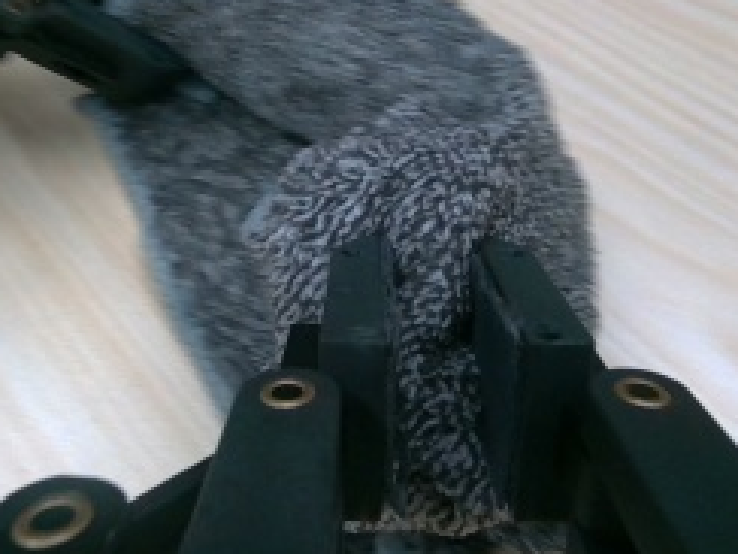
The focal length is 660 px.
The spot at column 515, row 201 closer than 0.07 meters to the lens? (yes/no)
no
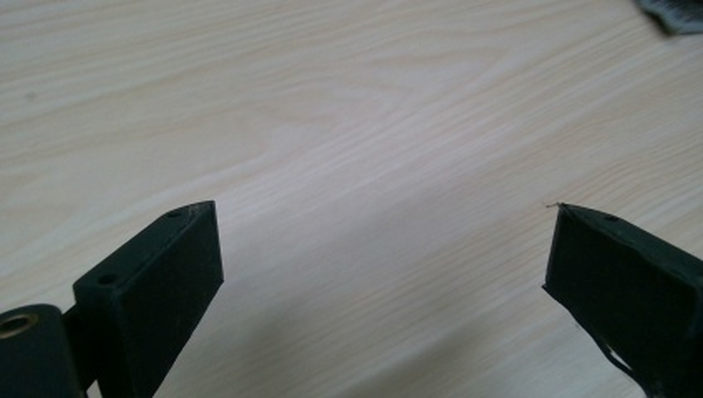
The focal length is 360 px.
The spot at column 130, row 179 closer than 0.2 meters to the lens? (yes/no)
yes
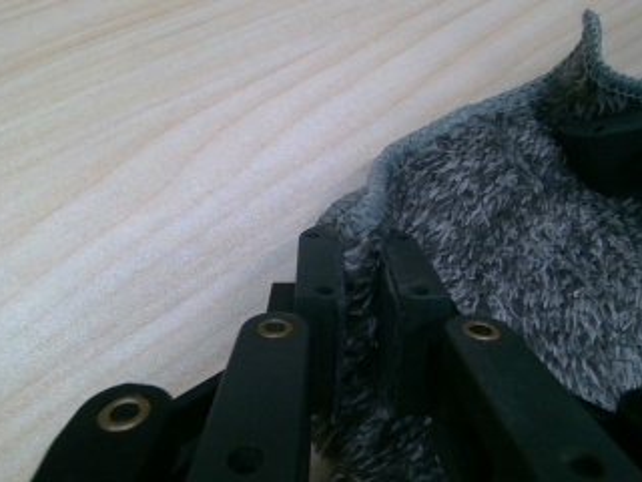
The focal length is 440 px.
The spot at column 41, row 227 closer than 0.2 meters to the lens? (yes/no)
yes
